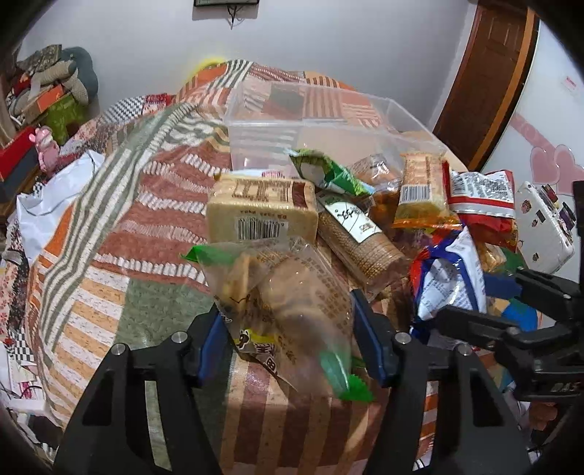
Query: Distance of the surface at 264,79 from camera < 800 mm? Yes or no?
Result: yes
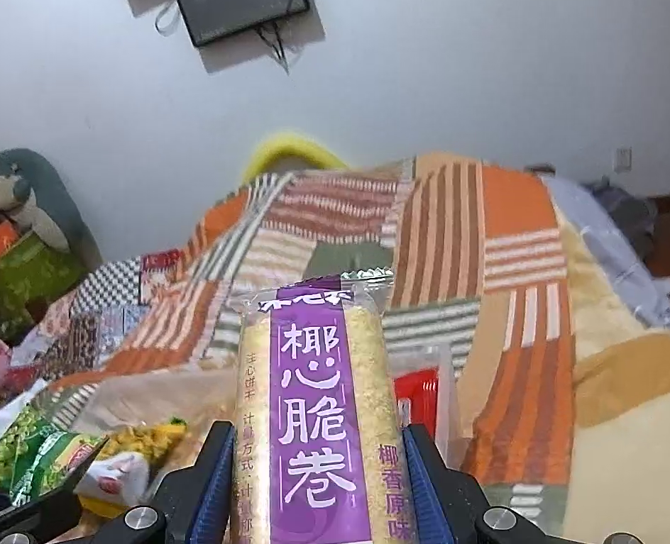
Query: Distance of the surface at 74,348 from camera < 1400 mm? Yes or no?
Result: yes
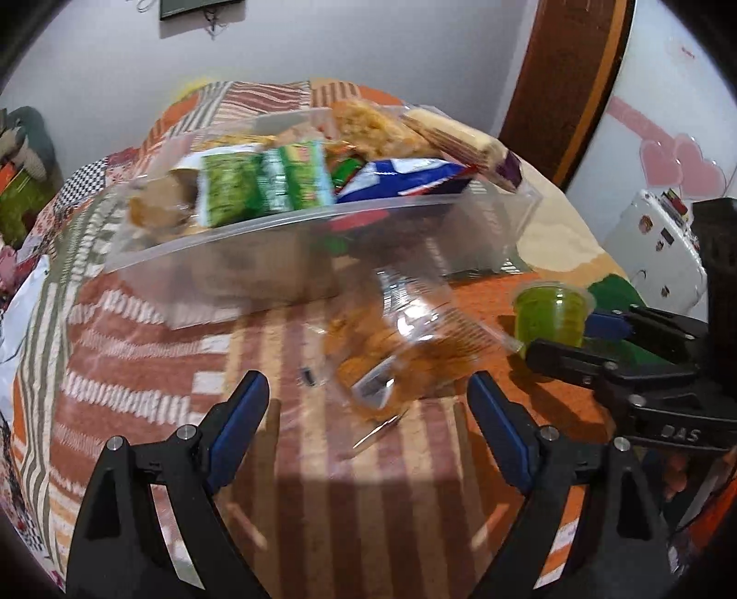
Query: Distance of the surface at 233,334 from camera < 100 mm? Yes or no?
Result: no
